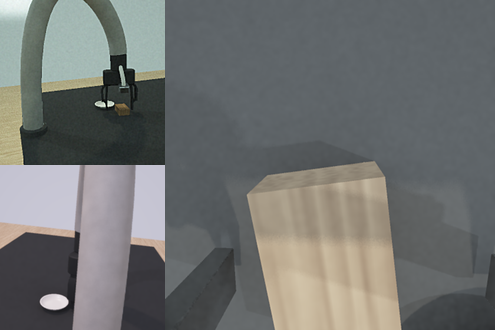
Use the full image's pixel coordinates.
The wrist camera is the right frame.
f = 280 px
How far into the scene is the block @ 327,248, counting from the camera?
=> Around 8.4 cm.
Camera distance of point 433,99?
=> Around 9.8 cm.
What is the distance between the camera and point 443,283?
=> Around 11.2 cm.
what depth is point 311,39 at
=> Around 9.5 cm.
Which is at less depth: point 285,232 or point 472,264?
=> Point 285,232.
